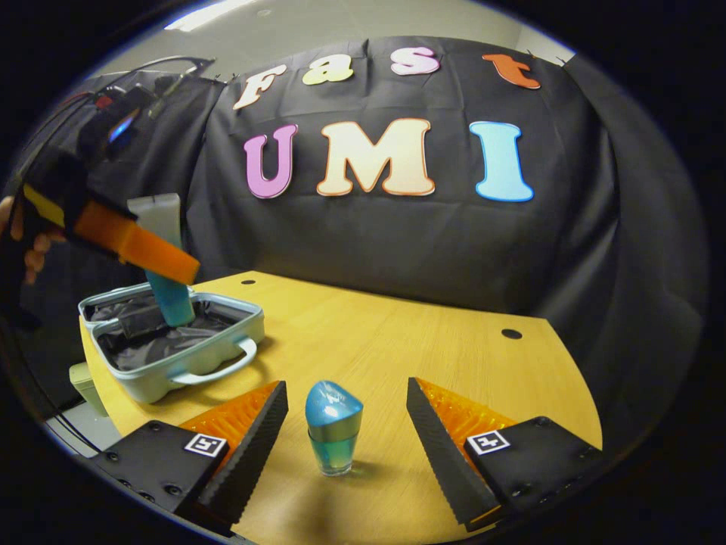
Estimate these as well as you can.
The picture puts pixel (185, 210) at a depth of 36 inches.
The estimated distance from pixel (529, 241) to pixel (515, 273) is 5 inches.
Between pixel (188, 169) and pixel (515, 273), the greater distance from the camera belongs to pixel (188, 169).
